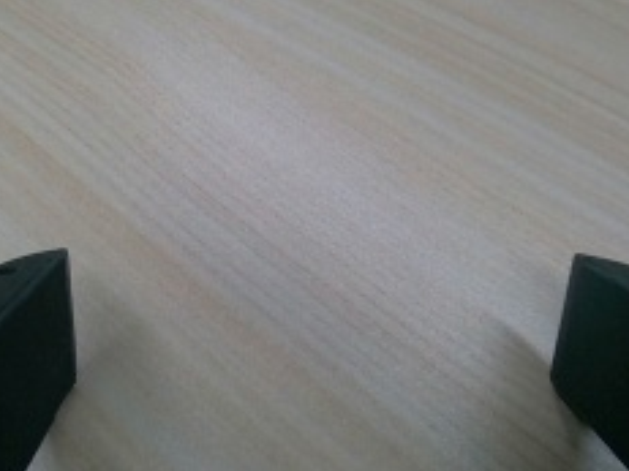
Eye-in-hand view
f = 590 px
Between point column 80, row 336 and point column 77, row 126, which is nearer the lens?
a: point column 80, row 336 b: point column 77, row 126
a: point column 80, row 336

Say the depth of point column 404, row 336.
a: 240 mm b: 108 mm c: 161 mm d: 73 mm
b: 108 mm

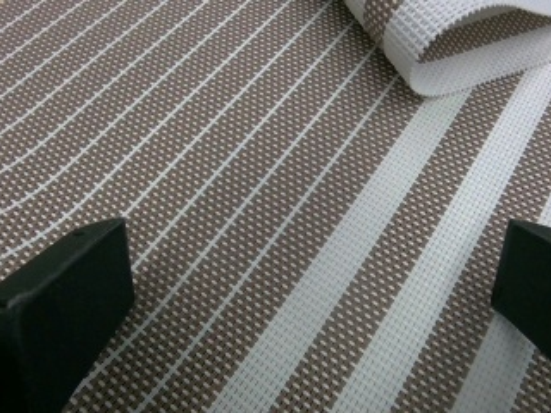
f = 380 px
Between point column 362, row 97 and point column 160, row 343, which is nearer the lens?
a: point column 362, row 97 b: point column 160, row 343
b: point column 160, row 343

Say the depth of point column 462, row 45.
a: 260 mm b: 134 mm
b: 134 mm

